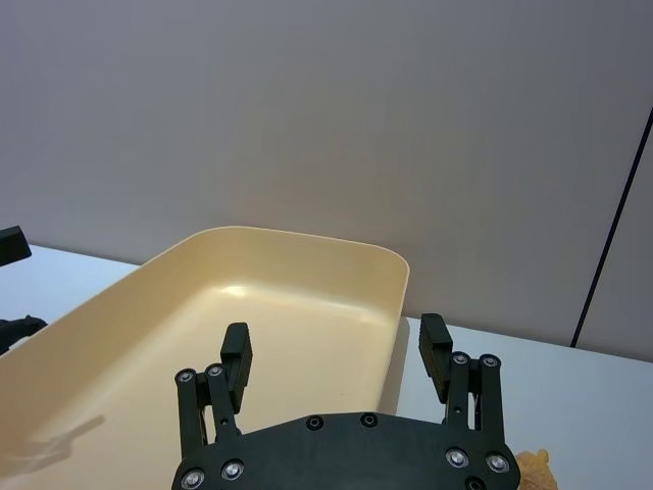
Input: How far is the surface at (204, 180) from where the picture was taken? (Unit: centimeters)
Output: 46.4
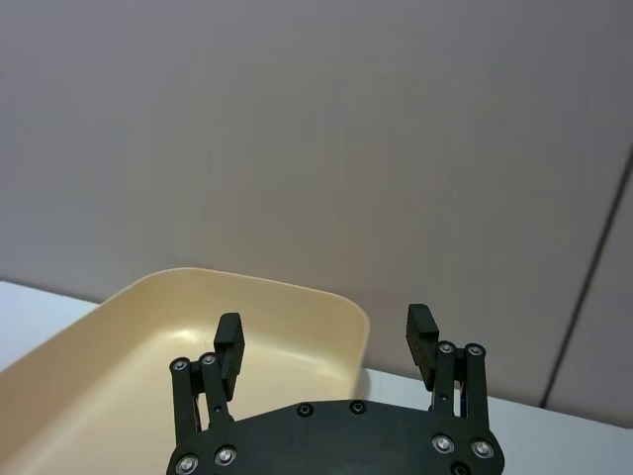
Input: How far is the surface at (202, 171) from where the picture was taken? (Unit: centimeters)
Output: 37.9
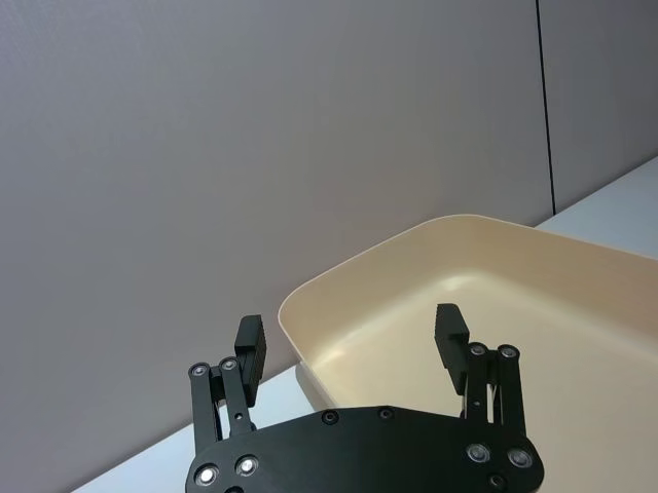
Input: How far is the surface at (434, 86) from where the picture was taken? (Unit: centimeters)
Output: 42.4
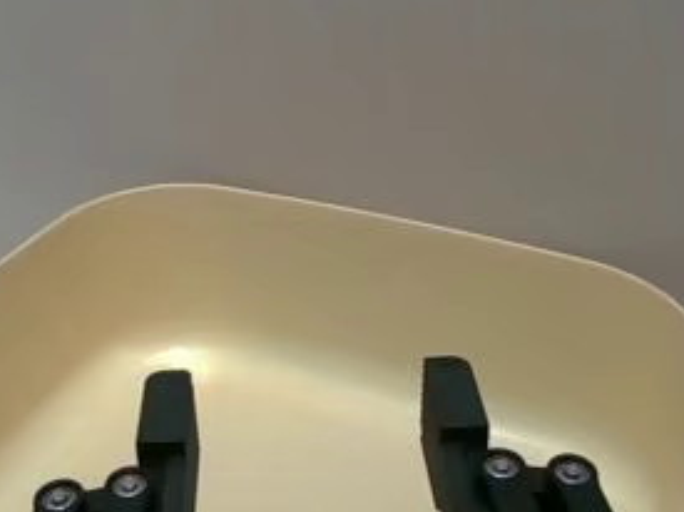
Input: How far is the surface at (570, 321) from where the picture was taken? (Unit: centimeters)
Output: 35.7
